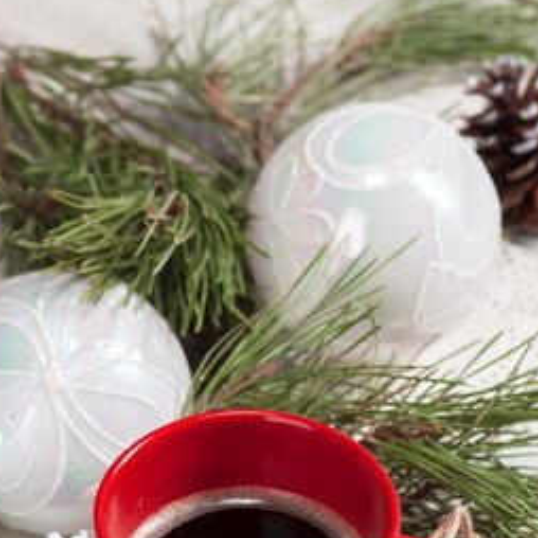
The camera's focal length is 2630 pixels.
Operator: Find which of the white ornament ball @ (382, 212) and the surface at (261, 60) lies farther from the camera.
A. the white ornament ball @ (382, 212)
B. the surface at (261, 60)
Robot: B
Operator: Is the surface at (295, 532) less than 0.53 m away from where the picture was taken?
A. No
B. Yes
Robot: A
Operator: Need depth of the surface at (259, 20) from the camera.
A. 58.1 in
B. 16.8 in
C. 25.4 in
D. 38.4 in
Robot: D
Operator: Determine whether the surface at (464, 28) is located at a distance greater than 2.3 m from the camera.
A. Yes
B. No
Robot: B
